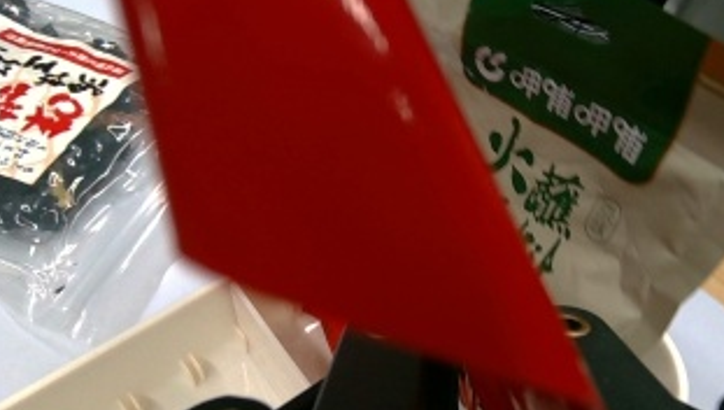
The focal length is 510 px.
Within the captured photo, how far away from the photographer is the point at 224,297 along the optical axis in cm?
20.0

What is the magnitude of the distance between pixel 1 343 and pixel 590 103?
9.87 inches

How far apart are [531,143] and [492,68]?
2.7cm

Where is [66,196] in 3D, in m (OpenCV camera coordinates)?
(-0.143, -0.004, 0.258)

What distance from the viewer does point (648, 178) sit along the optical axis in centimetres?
13.1

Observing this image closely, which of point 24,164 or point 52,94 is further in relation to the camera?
point 52,94

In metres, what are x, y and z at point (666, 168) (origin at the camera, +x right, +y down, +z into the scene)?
(0.079, -0.009, 0.125)

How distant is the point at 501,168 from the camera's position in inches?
6.99

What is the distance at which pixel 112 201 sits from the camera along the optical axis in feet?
0.863

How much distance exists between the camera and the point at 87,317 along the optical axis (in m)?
0.235

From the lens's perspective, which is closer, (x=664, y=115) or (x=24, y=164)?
(x=664, y=115)

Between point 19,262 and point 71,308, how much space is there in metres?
0.033

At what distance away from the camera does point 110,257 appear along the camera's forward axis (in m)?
0.249

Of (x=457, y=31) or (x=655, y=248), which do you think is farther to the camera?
(x=457, y=31)

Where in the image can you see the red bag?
(320, 164)

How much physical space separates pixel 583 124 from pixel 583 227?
1.38 inches

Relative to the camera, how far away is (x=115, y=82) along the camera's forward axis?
11.86 inches

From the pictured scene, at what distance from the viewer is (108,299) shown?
0.240m
